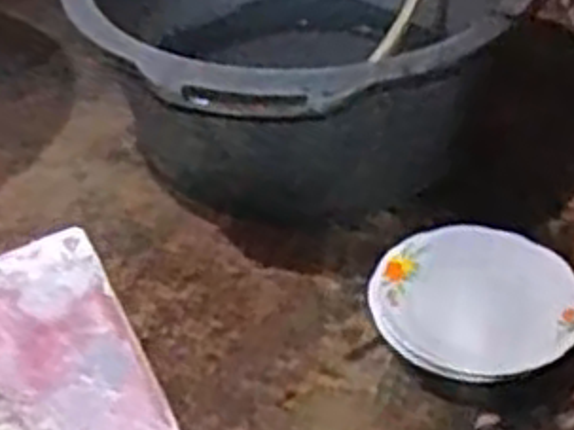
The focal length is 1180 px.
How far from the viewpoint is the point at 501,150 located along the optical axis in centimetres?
132.5

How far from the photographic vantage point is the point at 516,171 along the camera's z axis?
134.4 centimetres

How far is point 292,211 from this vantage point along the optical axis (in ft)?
4.477

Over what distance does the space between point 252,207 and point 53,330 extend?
103.3 centimetres

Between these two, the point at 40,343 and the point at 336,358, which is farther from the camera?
the point at 336,358

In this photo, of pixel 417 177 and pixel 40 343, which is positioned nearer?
pixel 40 343

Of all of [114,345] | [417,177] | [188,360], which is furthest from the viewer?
[417,177]

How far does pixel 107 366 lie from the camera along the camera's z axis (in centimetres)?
32.6

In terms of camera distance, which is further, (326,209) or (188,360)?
(326,209)

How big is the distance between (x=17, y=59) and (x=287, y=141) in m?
0.587

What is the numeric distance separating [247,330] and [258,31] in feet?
1.898

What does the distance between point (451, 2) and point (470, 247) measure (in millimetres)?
482

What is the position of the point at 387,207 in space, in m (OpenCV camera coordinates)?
(0.115, -0.009, 1.346)

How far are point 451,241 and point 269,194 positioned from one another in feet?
0.739

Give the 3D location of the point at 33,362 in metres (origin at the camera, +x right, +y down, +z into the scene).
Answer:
(-0.069, 0.040, 0.329)

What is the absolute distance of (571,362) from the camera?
3.779ft

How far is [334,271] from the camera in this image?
1.360m

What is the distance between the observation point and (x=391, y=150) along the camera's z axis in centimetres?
134.0

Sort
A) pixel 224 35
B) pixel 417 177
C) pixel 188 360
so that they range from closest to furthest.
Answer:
pixel 188 360 < pixel 417 177 < pixel 224 35

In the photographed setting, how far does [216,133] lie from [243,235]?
0.130 metres

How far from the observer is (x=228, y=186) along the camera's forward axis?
4.574 feet

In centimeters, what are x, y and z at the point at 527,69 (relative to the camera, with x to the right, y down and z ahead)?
(27.5, -16.7, 133.2)

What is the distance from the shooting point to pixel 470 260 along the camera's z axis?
1.249 m
